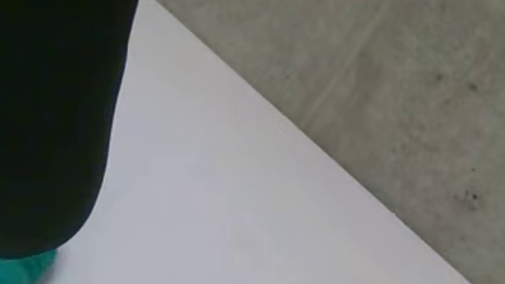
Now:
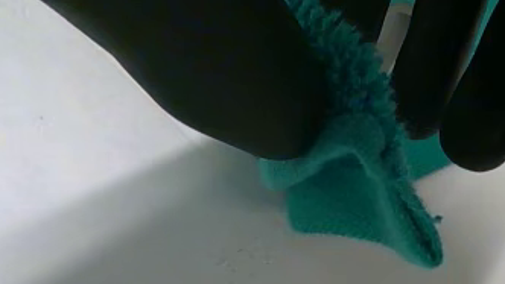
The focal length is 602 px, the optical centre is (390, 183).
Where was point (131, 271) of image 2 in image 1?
out of view
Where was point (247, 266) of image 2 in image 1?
out of view
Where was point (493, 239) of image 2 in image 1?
out of view
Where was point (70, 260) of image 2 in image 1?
out of view
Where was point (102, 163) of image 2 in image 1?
out of view
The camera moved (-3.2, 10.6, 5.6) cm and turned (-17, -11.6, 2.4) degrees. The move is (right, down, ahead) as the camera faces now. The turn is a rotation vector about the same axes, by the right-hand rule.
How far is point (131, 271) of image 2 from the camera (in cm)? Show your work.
Match in image 1: out of view, so can't triangulate
Depth by eye ≈ 21.9 cm
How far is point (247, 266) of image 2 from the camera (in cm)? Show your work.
Match in image 1: out of view, so can't triangulate
Depth by eye ≈ 23.6 cm
